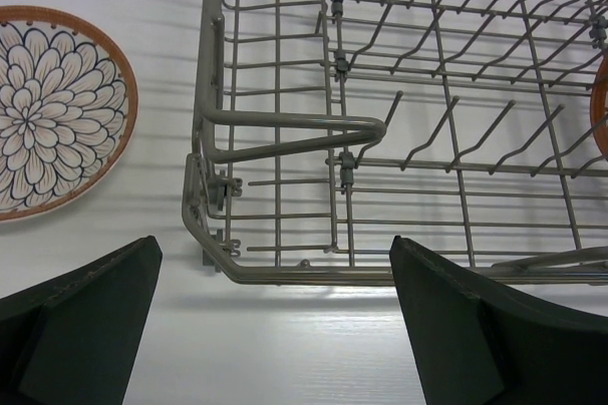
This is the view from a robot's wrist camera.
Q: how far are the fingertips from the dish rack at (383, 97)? 30.4 cm
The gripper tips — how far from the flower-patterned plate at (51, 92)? 32.8 cm
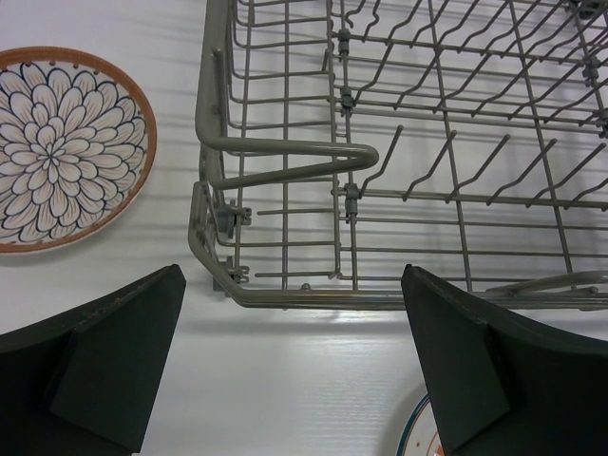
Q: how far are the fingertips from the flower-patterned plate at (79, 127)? 33.1 cm
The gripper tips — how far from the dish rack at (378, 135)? 29.7 cm
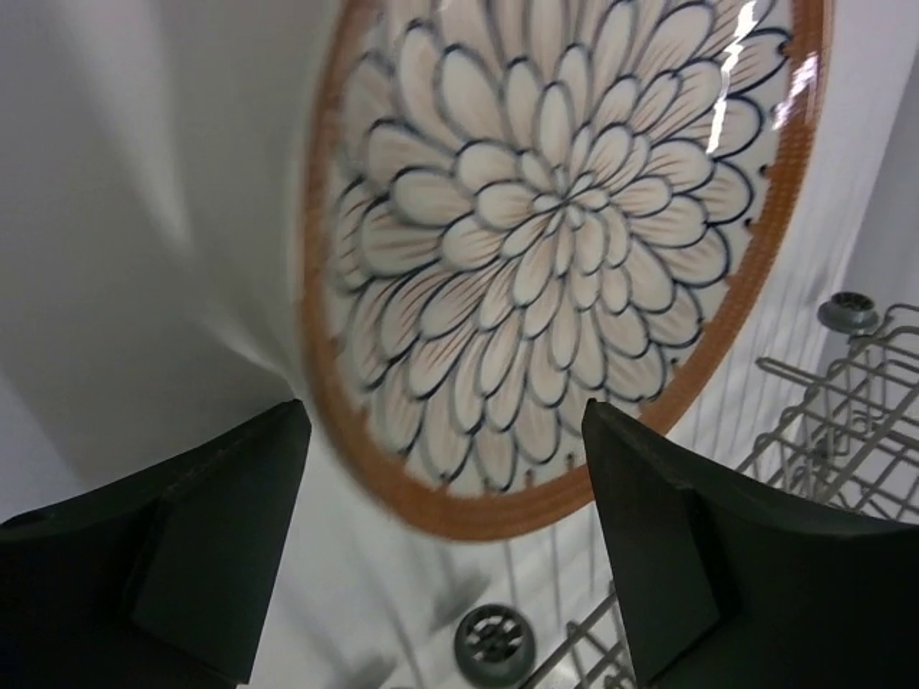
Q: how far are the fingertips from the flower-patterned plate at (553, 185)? 7.9 cm
